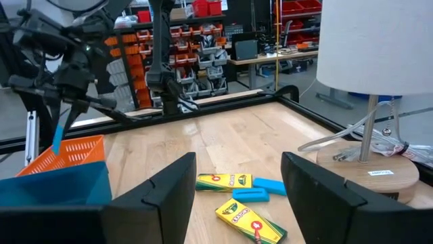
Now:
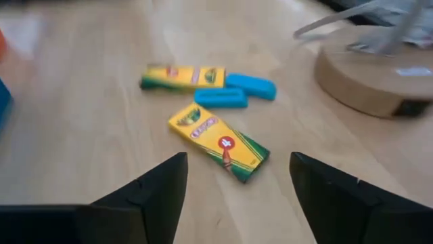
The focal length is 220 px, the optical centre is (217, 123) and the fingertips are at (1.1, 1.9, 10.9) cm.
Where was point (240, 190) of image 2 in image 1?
out of view
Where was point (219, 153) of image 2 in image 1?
[252, 232]
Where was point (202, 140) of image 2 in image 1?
[240, 224]
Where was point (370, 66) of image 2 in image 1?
[350, 170]
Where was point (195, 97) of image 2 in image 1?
[233, 195]
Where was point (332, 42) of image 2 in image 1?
[324, 154]
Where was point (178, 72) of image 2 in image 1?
[220, 178]
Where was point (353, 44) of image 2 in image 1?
[337, 155]
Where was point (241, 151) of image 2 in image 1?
[267, 231]
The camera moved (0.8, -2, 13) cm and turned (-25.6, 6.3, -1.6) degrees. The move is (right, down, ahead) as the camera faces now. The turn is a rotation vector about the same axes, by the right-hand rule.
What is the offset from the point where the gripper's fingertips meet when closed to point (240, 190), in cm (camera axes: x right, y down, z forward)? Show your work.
Same point in image 1: out of view, so can't triangulate
Estimated depth ≈ 18.1 cm
Right of the camera = (x - centre x) * depth / focal length = (240 - 217) * 18.1 / 220 = 1.9 cm
Down from the camera = (y - centre y) * depth / focal length = (190 - 123) * 18.1 / 220 = 5.5 cm
Offset = (right, down, depth) - fingertips = (1.9, 5.5, 18.1) - (1.1, 1.9, 10.9) = (0.8, 3.6, 7.2) cm
Is that point where the fingertips would close? no
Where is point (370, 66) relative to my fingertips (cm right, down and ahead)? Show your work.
Same point in image 1: (350, 170)
Lens distortion: small
With the camera's turn undone = (350, 170) rotated by (25.6, -6.3, 1.6) degrees = (319, 73)
Parallax in x = 319 - 370 = -51 px
Pixels from centre = 319 - 217 = 102 px
Depth = (focal length * move right - pixels from centre * move ahead) / parallax = (220 * 0.8 - 102 * 13) / (-51) = (176 - 1326) / (-51) = -1150 / (-51) = 22.5 cm
Right of the camera ≈ 15.9 cm
Down from the camera ≈ -5.9 cm
Offset = (right, down, depth) - fingertips = (15.9, -5.9, 22.5) - (1.1, 1.9, 10.9) = (14.8, -7.8, 11.6) cm
Is that point where the fingertips would close? no
